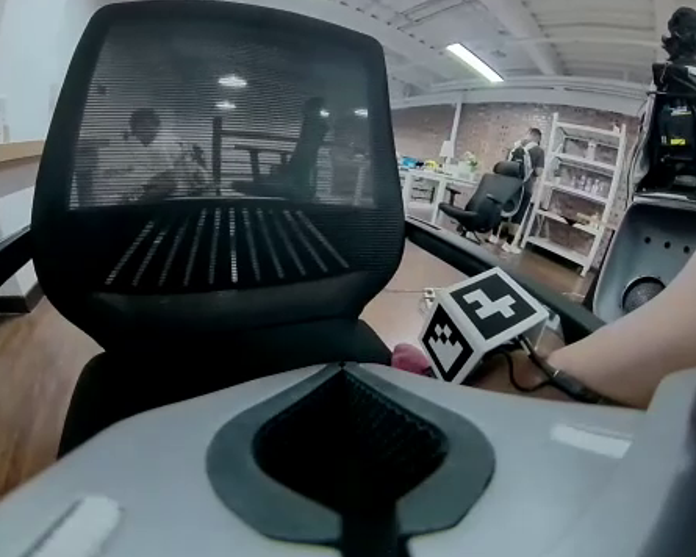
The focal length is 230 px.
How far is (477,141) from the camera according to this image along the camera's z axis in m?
3.832

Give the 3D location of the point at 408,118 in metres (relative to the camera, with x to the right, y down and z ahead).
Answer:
(1.493, -3.754, 4.777)

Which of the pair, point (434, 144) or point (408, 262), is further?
point (434, 144)

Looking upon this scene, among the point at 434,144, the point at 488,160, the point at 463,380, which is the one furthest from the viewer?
the point at 434,144

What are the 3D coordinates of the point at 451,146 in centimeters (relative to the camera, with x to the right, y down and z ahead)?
(121.3, -149.7, 236.7)

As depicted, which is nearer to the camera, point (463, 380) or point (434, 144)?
point (463, 380)

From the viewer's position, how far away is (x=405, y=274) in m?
1.733

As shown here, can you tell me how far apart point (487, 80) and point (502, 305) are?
17.382ft

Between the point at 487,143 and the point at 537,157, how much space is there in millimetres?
1603

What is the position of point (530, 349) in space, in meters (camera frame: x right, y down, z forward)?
(0.136, 0.056, 0.152)

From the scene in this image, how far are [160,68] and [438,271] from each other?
1975 mm

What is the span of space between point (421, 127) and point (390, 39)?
2.310 metres

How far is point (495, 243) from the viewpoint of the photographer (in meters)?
3.135

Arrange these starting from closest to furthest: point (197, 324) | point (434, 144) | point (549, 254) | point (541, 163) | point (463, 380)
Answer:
1. point (463, 380)
2. point (197, 324)
3. point (541, 163)
4. point (549, 254)
5. point (434, 144)

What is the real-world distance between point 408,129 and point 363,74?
5.745 m

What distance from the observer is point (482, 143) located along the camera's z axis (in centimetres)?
377.0

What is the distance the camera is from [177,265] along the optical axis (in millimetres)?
248

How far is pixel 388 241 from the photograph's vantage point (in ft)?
1.141

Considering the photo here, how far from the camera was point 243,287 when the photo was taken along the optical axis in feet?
1.005

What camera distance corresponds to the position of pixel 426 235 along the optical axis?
32.1 cm

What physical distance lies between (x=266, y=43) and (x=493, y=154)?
484.4cm

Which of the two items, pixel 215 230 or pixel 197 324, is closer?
pixel 215 230

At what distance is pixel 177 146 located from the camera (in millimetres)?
210
